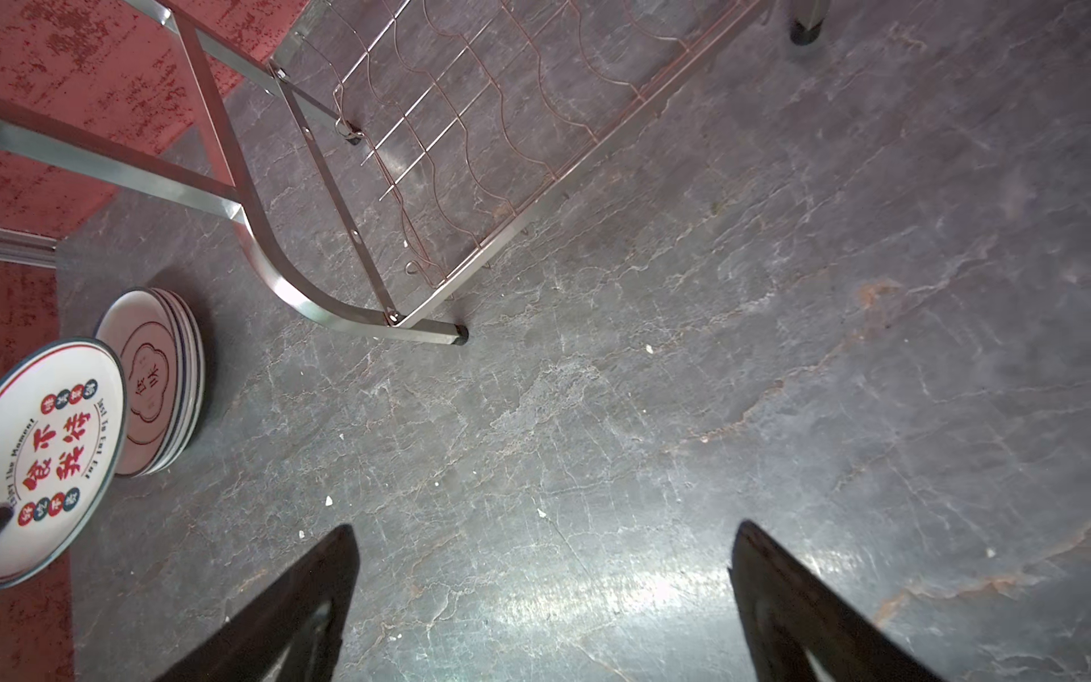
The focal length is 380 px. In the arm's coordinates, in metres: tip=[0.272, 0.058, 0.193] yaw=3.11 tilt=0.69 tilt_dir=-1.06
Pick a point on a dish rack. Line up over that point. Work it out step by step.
Dish rack: pixel (486, 98)
Going straight down, the gripper lands at: (644, 443)
Offset right in the picture ≈ -0.126 m
Offset up in the picture ≈ 0.265 m
Picture right, in the arm's axes = (cos(yaw), sin(yaw)) = (cos(3.11), sin(3.11)) = (-1.000, 0.032)
Picture up, in the arm's axes = (-sin(yaw), cos(yaw)) = (-0.032, -1.000)
Move = offset right × picture right + offset up × picture up = -0.126 × (-1.000, 0.032) + 0.265 × (-0.032, -1.000) = (0.118, -0.269) m
Target = tip + move = (0.272, 0.058) + (0.118, -0.269) = (0.390, -0.211) m
Length of the move = √(0.118² + (-0.269)²) = 0.294 m
Lined up to begin with (within 0.02 m)? 0.294 ≥ 0.02, so no
